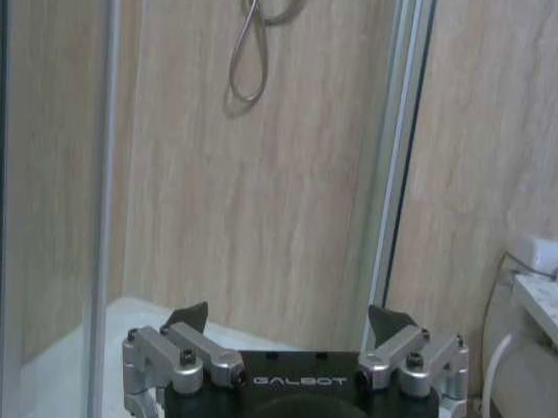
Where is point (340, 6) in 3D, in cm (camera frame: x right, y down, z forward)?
(20.0, -49.1, 109.9)

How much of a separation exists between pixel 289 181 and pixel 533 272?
0.710 meters

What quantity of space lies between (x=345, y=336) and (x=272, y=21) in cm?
83.5

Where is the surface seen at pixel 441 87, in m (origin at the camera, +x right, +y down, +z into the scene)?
(0.515, -0.288, 1.084)

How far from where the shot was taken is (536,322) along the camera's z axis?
846 mm

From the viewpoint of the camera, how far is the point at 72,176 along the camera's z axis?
963 millimetres

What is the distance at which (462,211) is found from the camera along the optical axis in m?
1.104

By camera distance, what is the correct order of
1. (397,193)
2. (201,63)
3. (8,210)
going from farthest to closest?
1. (201,63)
2. (397,193)
3. (8,210)

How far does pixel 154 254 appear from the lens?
1248 millimetres

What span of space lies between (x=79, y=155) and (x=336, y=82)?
807mm

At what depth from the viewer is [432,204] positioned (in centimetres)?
111.5

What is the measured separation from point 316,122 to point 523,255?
2.171ft

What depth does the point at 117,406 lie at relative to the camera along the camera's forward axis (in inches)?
35.26

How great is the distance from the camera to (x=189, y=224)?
4.008 feet

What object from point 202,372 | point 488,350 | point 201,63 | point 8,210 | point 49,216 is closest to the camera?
point 202,372

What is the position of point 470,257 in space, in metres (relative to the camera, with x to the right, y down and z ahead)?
(0.615, 0.116, 1.112)

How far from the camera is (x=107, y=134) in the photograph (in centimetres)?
42.1

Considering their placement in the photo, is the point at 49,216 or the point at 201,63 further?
the point at 201,63

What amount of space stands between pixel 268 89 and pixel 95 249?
811mm

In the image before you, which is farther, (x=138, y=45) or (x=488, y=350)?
(x=138, y=45)

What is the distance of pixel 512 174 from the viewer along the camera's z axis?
1077 millimetres

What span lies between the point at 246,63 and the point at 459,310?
0.935 meters

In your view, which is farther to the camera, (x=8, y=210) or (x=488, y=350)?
(x=488, y=350)
